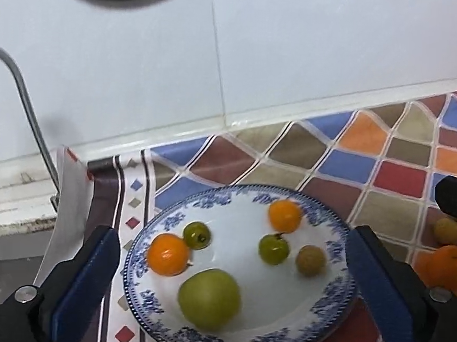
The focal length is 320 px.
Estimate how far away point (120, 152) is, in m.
0.415
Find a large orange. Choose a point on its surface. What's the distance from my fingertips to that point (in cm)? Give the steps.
Where the fingertips would meet: pixel (232, 226), depth ≈ 13.1 cm
Large orange: pixel (168, 255), depth ≈ 26.5 cm
Forward = object depth - fingertip depth = 26.5 - 13.1 = 13.4 cm
Right of the fingertips ≈ -5.6 cm
Down from the fingertips ≈ 6.4 cm
Distance = √(forward² + right² + down²) = √(13.4² + (-5.6)² + 6.4²) = 15.9 cm
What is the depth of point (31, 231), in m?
0.367
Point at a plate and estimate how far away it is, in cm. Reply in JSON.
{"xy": [289, 311], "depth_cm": 23.2}
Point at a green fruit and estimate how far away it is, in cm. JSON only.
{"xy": [208, 297], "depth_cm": 21.0}
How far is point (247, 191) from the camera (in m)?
0.371
